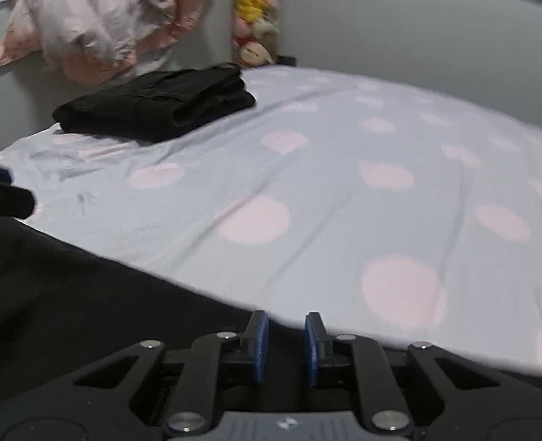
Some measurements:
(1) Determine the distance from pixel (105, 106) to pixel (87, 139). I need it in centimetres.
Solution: 6.4
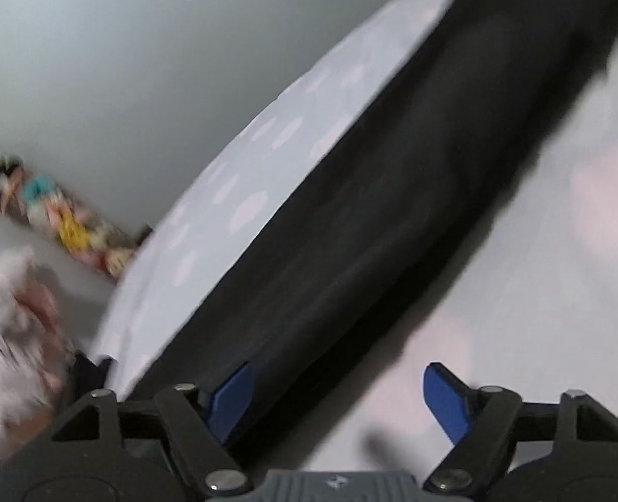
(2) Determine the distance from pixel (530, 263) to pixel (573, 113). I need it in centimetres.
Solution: 12.2
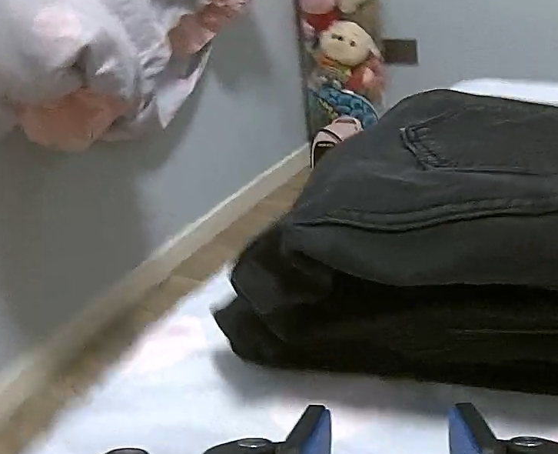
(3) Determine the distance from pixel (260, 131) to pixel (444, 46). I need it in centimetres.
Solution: 66.1
